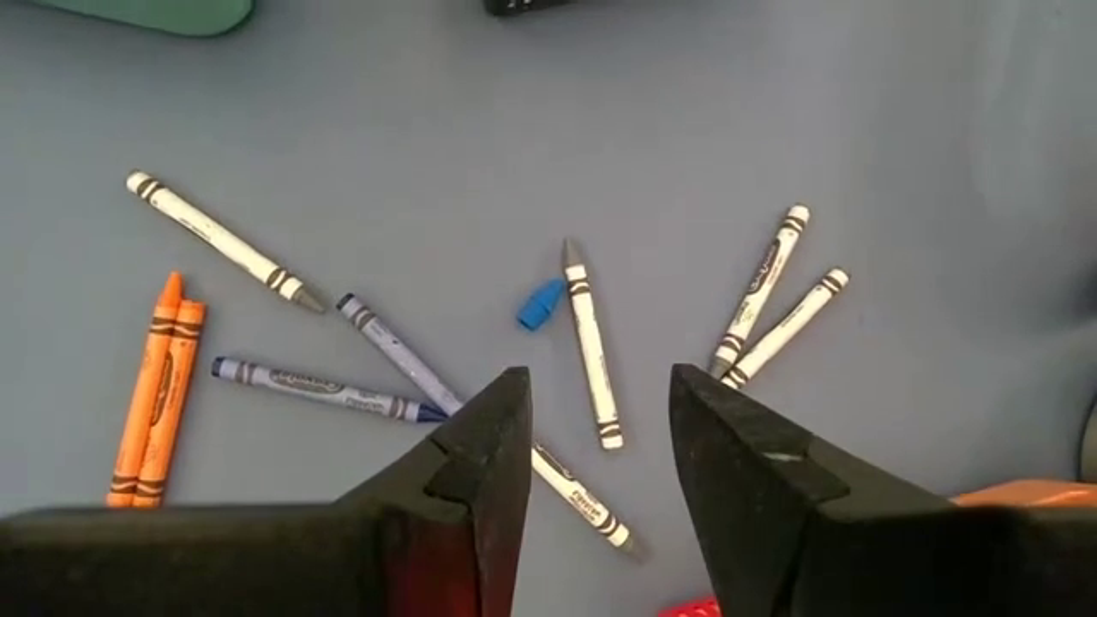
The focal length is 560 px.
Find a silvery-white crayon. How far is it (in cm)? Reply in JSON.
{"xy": [158, 196], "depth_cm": 21.6}
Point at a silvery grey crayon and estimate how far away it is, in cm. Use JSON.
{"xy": [352, 307], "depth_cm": 22.2}
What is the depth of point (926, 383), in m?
0.256
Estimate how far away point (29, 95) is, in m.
0.220
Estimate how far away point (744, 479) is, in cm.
7.3
